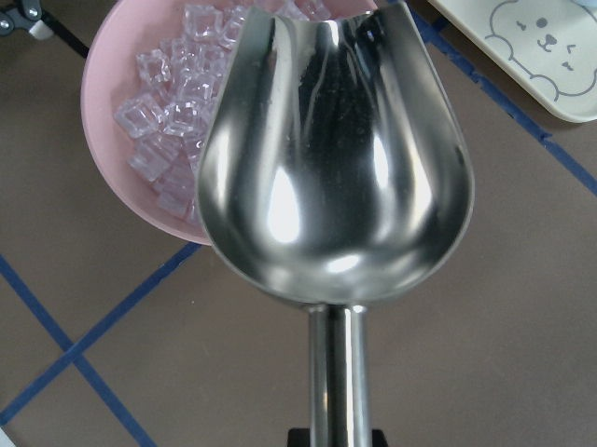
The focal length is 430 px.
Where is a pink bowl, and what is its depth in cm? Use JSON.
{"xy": [94, 103], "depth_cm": 28.2}
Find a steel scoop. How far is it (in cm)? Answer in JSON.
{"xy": [336, 158], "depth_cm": 13.0}
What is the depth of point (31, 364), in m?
0.350
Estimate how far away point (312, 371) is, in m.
0.122
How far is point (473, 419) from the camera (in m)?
0.330
